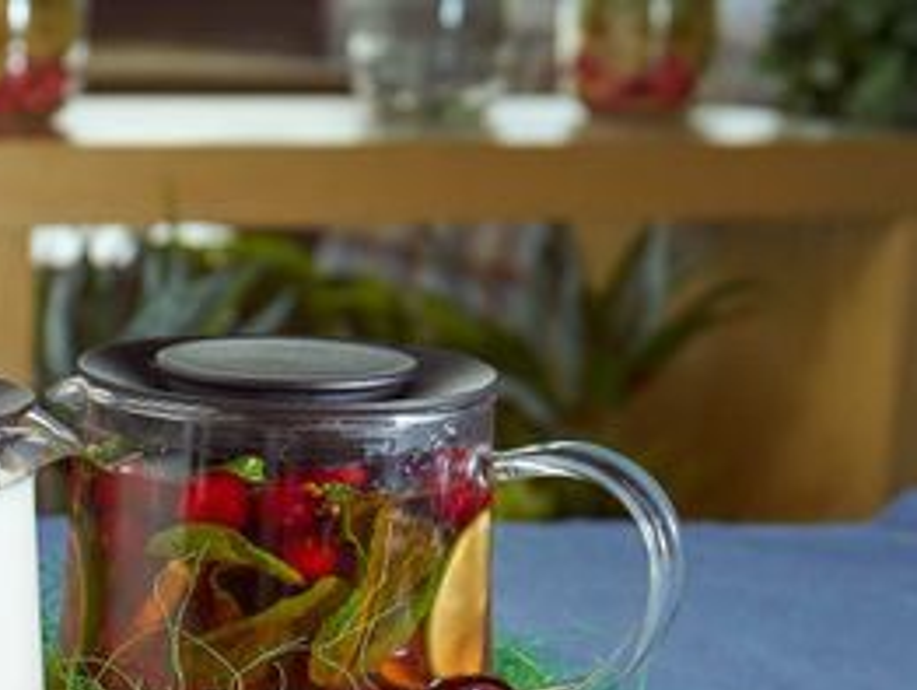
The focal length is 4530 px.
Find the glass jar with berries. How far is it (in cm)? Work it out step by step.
Location: (309, 527)
Opposite edges: (71, 499), (680, 576)
Span in the image = sqrt((680 - 71)^2 + (576 - 499)^2) = 614 px
Physical span: about 15.0 cm
Depth = focal length * physical span / span in the image = 4530 * 15.0 / 614 = 110.7 cm
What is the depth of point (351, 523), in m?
1.095
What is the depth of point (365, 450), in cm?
109.4
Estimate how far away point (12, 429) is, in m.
1.056
